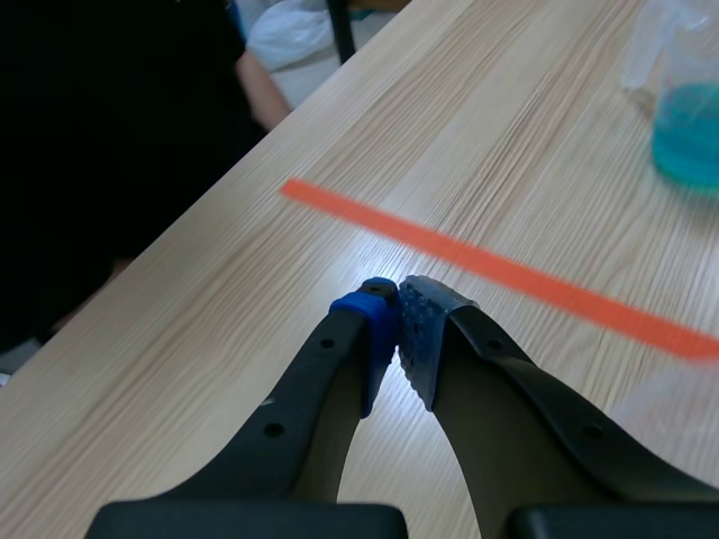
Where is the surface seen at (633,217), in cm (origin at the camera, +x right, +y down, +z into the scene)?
(17.7, -4.1, 28.8)

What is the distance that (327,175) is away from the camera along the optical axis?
369mm

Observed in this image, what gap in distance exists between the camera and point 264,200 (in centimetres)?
36.6

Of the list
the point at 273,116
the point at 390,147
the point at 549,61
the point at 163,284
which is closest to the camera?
the point at 163,284

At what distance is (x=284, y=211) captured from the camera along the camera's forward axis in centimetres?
35.4

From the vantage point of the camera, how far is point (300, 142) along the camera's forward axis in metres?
0.402

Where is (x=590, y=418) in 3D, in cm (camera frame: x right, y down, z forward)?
(3.5, 2.1, 6.7)

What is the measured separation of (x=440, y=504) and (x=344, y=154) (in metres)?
0.280

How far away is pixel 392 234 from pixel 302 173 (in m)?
0.109

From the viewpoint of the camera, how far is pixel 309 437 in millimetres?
66

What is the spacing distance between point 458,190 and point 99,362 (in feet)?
0.935

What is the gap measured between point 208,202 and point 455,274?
0.222 meters

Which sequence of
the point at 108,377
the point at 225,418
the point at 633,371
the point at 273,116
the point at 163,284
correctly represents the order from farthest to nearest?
the point at 273,116 > the point at 163,284 > the point at 108,377 > the point at 225,418 > the point at 633,371

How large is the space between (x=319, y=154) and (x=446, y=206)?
13.0 centimetres

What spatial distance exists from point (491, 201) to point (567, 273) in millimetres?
78

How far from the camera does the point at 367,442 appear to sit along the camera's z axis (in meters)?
0.239

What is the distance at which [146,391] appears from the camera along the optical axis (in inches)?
11.18

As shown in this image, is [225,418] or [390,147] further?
[390,147]

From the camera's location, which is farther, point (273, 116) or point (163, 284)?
point (273, 116)

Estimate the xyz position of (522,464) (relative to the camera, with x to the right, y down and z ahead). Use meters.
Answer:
(0.027, 0.031, 0.073)

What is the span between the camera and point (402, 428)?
0.240 m

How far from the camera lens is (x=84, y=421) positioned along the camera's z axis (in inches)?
11.01

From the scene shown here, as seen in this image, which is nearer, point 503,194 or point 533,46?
point 503,194
